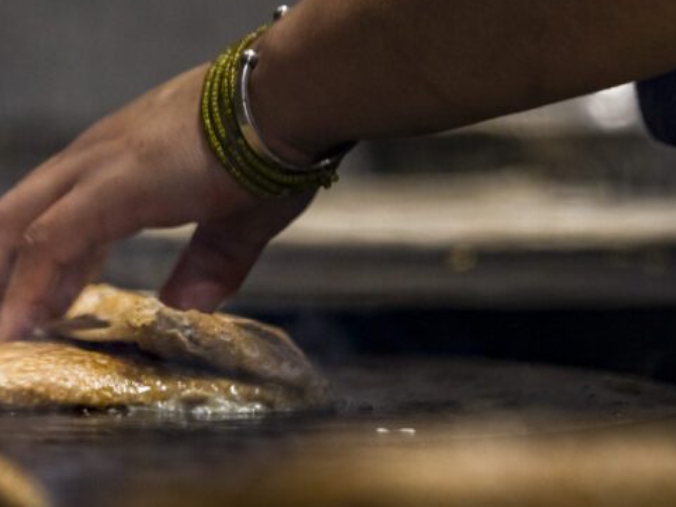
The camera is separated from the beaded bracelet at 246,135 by 0.80 metres.
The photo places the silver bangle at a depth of 0.80 metres.
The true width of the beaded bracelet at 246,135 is 0.06 metres.
